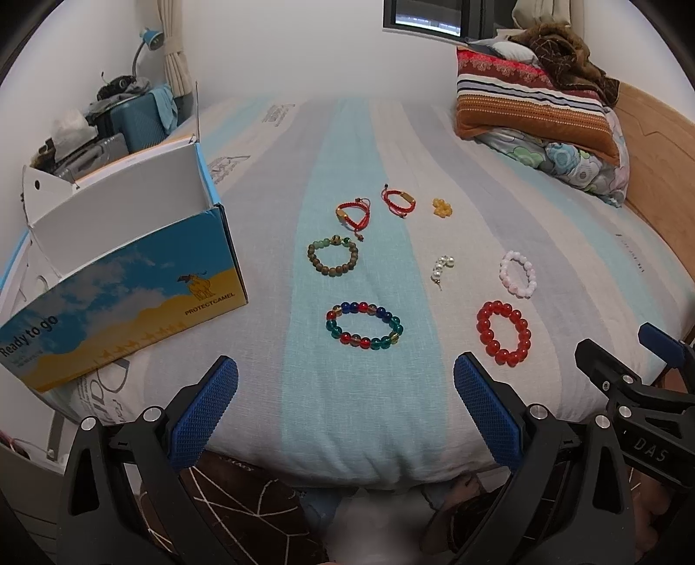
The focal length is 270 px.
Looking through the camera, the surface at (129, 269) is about 16 cm away.
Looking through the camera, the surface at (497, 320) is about 26 cm away.
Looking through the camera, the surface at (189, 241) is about 18 cm away.
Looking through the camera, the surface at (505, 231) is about 38 cm away.
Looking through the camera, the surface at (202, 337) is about 24 cm away.
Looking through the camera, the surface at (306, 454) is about 19 cm away.
